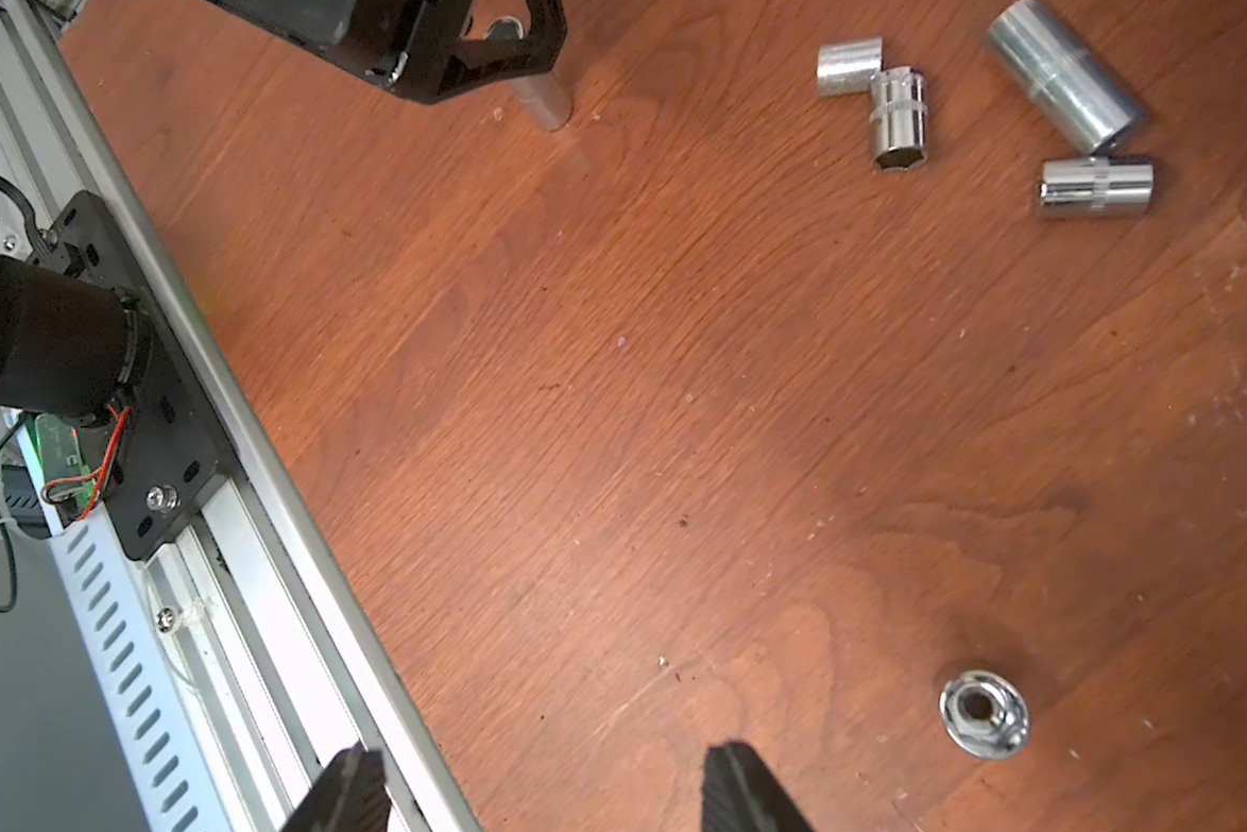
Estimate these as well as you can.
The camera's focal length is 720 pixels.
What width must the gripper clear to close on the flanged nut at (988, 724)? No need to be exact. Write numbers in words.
twenty millimetres
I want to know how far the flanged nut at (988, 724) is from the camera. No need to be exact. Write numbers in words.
one hundred eighty millimetres
